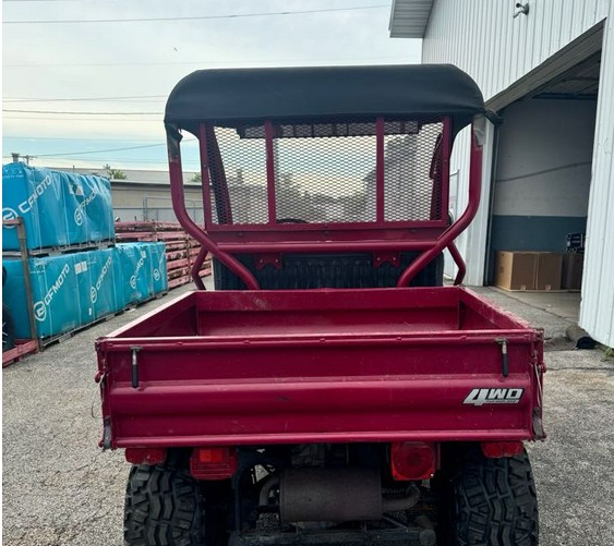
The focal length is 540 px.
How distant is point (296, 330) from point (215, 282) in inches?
35.2

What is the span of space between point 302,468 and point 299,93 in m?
2.20

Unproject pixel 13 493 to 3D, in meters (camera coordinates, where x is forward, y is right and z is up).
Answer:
(3.51, -1.92, -1.45)

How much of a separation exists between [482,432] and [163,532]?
136 cm

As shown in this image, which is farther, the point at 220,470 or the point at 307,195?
the point at 307,195

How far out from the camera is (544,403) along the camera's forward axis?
4964 mm

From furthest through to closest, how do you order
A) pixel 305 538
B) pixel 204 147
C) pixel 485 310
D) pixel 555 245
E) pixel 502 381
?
pixel 555 245 → pixel 204 147 → pixel 485 310 → pixel 305 538 → pixel 502 381

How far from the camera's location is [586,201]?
1200 centimetres

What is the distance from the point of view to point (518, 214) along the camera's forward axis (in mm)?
12086

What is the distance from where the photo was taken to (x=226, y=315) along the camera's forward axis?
3416mm

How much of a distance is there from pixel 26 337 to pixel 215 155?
499cm

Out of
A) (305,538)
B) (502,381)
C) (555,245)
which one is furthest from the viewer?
(555,245)

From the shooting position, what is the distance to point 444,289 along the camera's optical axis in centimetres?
325

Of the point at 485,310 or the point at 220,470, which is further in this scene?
the point at 485,310

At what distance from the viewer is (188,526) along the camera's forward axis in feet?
7.18

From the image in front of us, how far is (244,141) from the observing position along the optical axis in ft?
11.7

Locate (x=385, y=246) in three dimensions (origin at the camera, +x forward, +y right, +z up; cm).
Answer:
(354, 52, 17)

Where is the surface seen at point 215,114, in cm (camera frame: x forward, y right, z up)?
(336, -55, 95)

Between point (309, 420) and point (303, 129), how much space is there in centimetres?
217

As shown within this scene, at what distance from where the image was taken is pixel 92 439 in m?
4.38

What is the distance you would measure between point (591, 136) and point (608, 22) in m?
6.08

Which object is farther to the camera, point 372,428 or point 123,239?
point 123,239

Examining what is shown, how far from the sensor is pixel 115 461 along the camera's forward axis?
394cm
